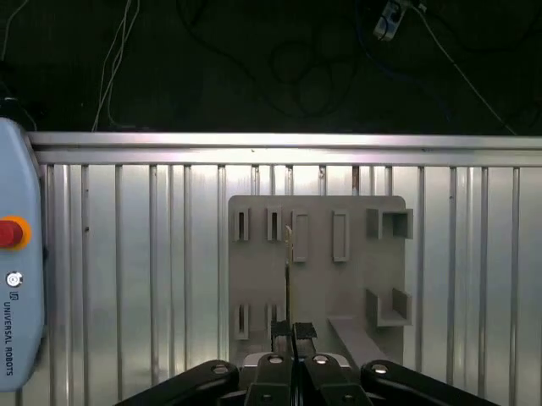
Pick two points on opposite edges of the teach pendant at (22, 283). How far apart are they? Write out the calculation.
Real span ≈ 27.9 cm
Edge pixels: (22, 130), (22, 386)
Span in the image = 386 - 130 = 256 px
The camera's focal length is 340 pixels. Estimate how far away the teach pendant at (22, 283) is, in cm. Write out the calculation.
Depth = focal length × real span / span in the image = 340 × 27.9 / 256 = 37.1 cm
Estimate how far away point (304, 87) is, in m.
1.207
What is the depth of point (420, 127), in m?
1.239
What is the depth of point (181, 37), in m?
1.188
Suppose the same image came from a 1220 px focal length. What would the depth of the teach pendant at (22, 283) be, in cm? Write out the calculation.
Depth = focal length × real span / span in the image = 1220 × 27.9 / 256 = 133.0 cm
